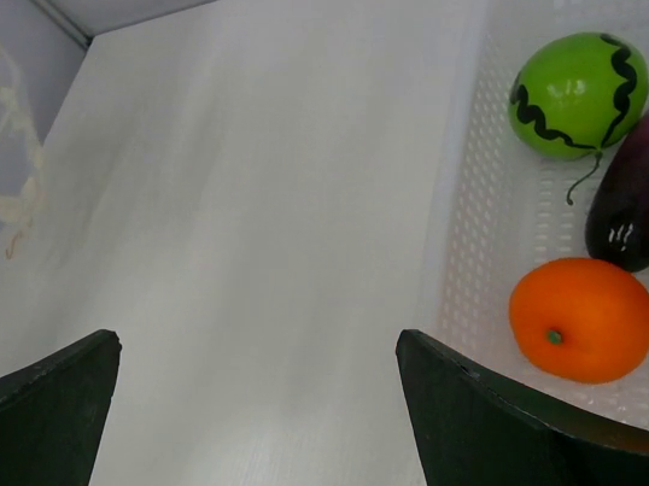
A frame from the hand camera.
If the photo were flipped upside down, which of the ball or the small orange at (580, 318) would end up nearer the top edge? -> the small orange
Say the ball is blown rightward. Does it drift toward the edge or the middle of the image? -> the edge
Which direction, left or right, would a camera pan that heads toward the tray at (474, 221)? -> right
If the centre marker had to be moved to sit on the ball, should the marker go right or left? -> right
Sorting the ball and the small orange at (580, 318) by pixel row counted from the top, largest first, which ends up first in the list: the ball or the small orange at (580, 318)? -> the small orange
